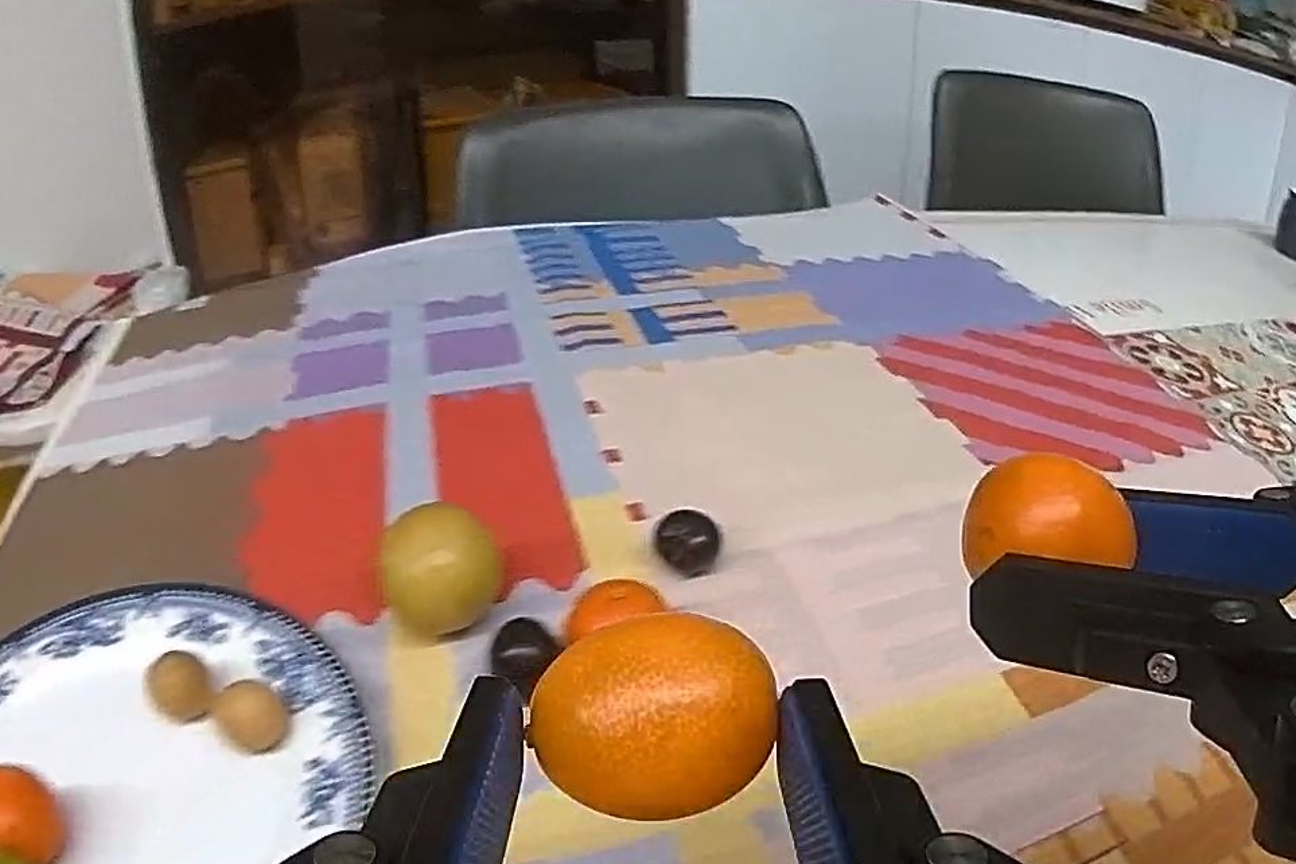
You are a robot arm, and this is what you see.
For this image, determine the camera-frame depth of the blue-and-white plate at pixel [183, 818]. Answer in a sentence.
The blue-and-white plate at pixel [183, 818] appears at a camera distance of 23.2 centimeters.
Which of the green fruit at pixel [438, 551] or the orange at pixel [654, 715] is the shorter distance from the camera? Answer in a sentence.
Looking at the green fruit at pixel [438, 551] and the orange at pixel [654, 715], the camera sits closer to the orange.
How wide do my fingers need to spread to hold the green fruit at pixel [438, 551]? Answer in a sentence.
The span of the green fruit at pixel [438, 551] from edge to edge is 4.6 centimeters.
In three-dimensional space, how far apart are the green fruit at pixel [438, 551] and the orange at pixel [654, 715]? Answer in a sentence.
Taking depth into account, the green fruit at pixel [438, 551] and the orange at pixel [654, 715] are 19.5 centimeters apart.
